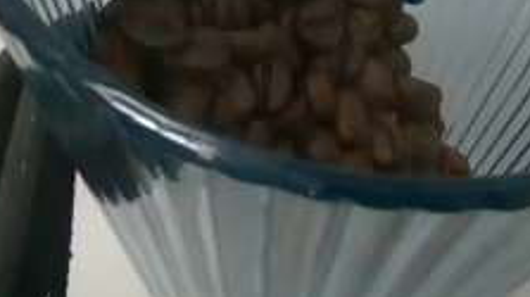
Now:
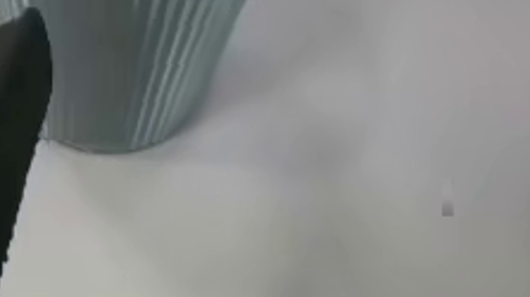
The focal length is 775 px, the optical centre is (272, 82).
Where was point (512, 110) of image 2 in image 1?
out of view
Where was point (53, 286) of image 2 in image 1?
out of view
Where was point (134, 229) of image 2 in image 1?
out of view
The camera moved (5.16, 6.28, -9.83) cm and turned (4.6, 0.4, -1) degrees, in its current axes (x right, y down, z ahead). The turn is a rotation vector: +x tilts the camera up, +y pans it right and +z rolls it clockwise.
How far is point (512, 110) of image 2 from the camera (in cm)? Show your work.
Match in image 1: out of view, so can't triangulate
Estimated depth ~ 31.8 cm
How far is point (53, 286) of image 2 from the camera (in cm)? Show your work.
Match in image 1: out of view, so can't triangulate
Estimated depth ~ 23.7 cm
